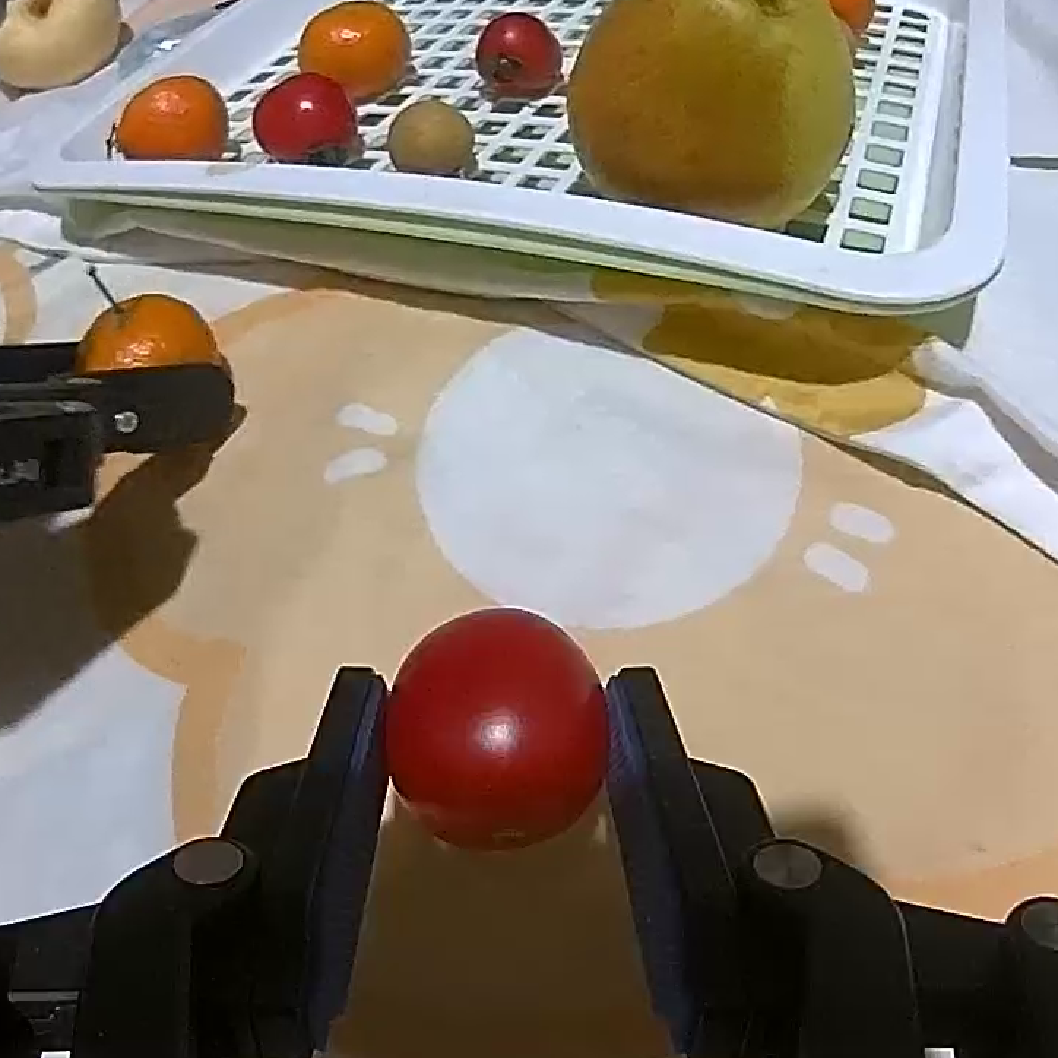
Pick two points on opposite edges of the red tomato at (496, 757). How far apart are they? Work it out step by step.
True size: about 3.2 cm
Endpoints: (496, 608), (496, 851)
Apparent size = 851 - 608 = 243 px
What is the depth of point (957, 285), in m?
0.163
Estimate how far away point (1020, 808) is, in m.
0.130
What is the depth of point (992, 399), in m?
0.167
